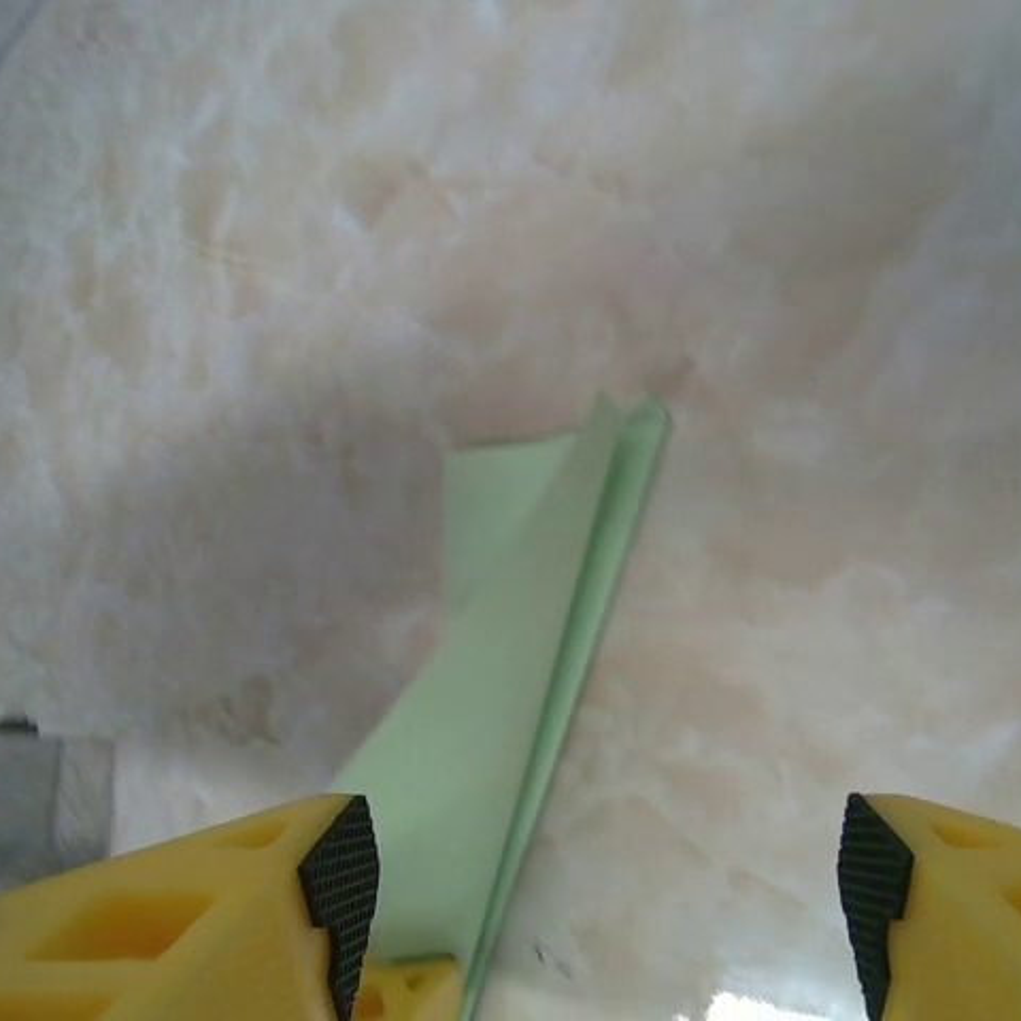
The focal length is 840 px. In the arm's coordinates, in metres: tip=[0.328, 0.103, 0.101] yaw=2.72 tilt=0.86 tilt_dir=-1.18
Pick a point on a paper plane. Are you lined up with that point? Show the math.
Paper plane: at (530, 639)
Spot straight below the gripper: (908, 733)
Offset right in the image ~ -0.089 m
Offset up in the image ~ 0.017 m
Image right, in the arm's axes = (cos(yaw), sin(yaw)) = (cos(2.72), sin(2.72)) = (-0.912, 0.409)
Image up, in the arm's axes = (-sin(yaw), cos(yaw)) = (-0.409, -0.912)
Move = offset right * image right + offset up * image up = -0.089 * (-0.912, 0.409) + 0.017 * (-0.409, -0.912) = (0.074, -0.052) m
Goal = tip + move = (0.328, 0.103) + (0.074, -0.052) = (0.402, 0.051) m
Length of the move = sqrt(0.074**2 + (-0.052)**2) = 0.090 m
Lined up (within 0.02 m)? 0.090 >= 0.02, so no
